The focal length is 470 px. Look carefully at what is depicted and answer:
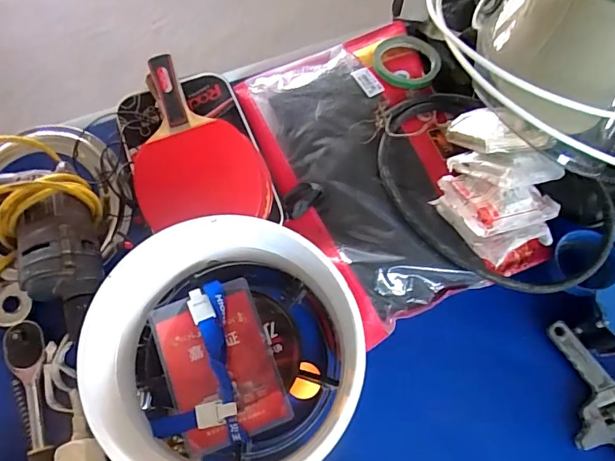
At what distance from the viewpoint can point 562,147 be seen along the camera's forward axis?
504mm

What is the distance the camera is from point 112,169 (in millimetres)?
612

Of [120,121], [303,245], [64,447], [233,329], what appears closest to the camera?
[303,245]

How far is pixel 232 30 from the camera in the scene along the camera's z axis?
5.459ft

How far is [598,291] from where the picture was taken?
21.20 inches

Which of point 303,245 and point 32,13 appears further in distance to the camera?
point 32,13

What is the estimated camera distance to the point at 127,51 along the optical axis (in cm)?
172.0

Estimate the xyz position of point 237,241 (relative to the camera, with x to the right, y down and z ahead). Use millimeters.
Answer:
(-63, 10, 421)

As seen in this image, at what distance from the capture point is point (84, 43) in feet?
5.605

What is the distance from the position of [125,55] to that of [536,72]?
1548 millimetres

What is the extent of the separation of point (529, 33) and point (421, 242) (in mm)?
272

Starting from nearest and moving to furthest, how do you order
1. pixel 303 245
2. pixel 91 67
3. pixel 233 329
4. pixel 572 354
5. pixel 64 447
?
pixel 303 245, pixel 233 329, pixel 64 447, pixel 572 354, pixel 91 67

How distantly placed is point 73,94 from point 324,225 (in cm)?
152.8

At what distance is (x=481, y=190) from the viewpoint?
1.833ft

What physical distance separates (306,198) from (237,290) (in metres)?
0.184

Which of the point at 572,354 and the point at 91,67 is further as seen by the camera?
the point at 91,67

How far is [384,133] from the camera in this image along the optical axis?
606 millimetres

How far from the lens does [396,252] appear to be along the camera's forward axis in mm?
558

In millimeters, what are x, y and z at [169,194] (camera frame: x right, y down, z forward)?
(-183, -48, 628)

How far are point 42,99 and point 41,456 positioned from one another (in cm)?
159.0

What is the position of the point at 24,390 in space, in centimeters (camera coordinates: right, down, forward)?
(-31.7, 17.9, 52.4)

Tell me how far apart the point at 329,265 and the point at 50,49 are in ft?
5.839
